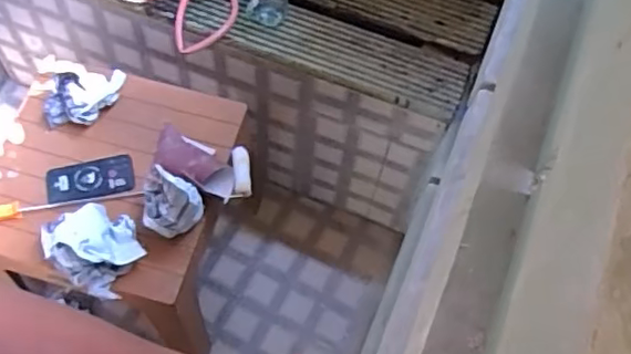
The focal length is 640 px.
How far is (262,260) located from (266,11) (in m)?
0.649

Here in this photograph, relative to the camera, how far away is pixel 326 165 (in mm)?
1562

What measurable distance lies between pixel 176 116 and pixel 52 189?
0.950ft

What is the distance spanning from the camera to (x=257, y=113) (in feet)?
4.876

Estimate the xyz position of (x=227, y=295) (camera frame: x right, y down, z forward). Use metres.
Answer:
(-0.226, 0.303, 1.594)

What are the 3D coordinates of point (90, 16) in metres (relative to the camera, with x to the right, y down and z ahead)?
(-0.500, -0.356, 1.384)

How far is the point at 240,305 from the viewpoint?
158.7cm

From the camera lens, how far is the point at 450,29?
4.443 ft

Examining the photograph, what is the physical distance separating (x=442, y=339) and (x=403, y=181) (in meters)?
1.038

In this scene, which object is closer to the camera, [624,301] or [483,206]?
[624,301]

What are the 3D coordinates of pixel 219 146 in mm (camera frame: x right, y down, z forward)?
(-199, -62, 1294)

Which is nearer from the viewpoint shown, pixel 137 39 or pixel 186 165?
pixel 186 165

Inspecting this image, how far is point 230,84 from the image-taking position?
1.427 metres

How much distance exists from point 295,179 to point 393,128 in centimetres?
39.5

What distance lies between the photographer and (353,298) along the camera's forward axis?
5.328 feet

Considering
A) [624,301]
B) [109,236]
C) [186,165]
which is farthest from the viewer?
[186,165]

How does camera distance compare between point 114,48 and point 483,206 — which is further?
point 114,48

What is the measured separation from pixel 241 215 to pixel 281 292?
23.8 centimetres

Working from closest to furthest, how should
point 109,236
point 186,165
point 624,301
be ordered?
1. point 624,301
2. point 109,236
3. point 186,165

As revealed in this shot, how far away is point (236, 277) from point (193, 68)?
21.57 inches

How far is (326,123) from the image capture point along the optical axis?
1.417 meters

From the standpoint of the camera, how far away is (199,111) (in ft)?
4.315

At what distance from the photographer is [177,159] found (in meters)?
1.198
